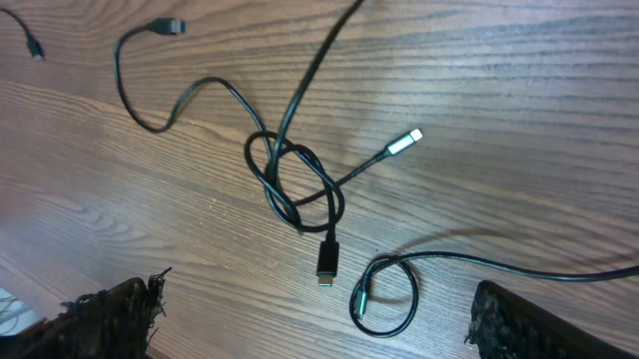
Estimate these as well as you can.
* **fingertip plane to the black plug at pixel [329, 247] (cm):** 9.0
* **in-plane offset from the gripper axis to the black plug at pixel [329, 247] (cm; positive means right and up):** [0.8, -5.0]
